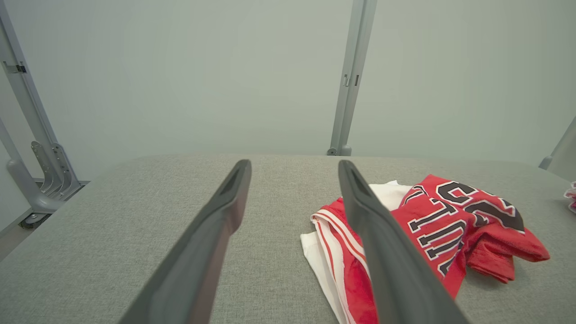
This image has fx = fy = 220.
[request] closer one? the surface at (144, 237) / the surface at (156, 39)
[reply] the surface at (144, 237)
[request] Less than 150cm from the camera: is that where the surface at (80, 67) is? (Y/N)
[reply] Y
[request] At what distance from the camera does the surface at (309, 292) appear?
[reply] roughly 22.6cm
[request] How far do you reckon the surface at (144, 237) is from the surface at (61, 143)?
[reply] roughly 77.2cm
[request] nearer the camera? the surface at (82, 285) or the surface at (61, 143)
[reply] the surface at (82, 285)
